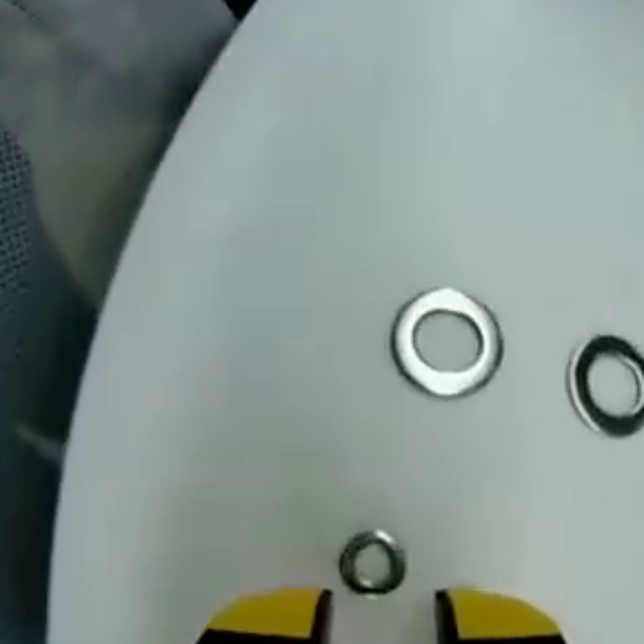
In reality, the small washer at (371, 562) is 0.019 meters wide.
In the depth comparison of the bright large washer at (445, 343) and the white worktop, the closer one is the bright large washer.
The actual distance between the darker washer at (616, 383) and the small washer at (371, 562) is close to 0.100 meters.
